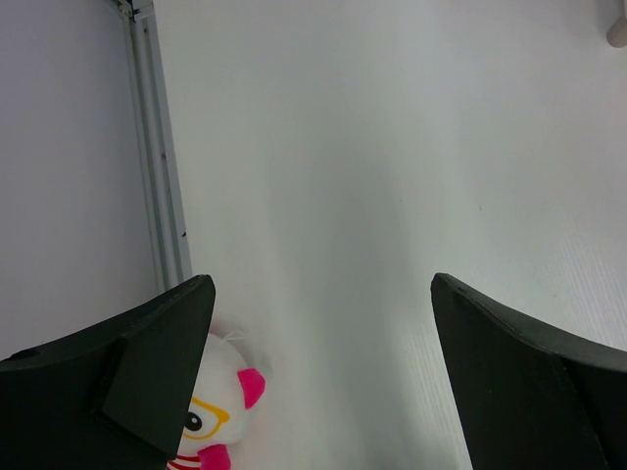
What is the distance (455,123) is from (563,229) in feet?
0.532

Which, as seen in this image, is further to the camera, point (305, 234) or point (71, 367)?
point (305, 234)

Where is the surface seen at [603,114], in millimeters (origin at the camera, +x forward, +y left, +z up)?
(403, -304, 130)

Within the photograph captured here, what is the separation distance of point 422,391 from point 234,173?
1.097ft

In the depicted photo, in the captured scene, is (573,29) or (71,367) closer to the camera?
(71,367)

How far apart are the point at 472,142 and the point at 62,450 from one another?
0.444m

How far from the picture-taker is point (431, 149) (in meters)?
0.435

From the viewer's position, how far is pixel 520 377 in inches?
3.21

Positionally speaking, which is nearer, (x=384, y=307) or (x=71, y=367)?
(x=71, y=367)

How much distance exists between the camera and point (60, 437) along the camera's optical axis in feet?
0.218

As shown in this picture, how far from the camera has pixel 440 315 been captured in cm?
13.8

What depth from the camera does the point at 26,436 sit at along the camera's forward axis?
0.198 feet

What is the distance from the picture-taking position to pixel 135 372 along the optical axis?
8.9 centimetres

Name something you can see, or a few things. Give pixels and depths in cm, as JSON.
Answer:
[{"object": "metal frame rail", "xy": [156, 147], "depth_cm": 53.2}]

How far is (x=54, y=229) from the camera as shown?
1.264 ft

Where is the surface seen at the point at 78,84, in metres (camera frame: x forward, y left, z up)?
(0.462, 0.293, 0.184)

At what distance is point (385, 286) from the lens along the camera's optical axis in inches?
16.83

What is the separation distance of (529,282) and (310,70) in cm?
35.4
